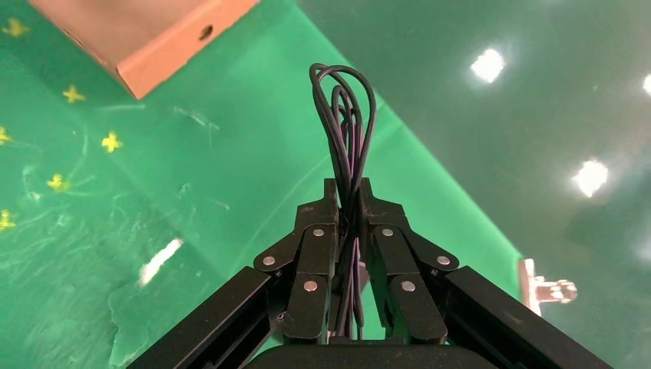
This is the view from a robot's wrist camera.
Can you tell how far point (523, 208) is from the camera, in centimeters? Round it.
44 centimeters
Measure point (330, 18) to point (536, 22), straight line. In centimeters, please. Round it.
37 centimeters
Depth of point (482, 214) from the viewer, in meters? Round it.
0.41 meters
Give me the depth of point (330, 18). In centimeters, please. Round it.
39 centimeters
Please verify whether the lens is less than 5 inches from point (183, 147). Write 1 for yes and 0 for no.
0
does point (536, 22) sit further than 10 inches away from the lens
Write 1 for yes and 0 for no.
1
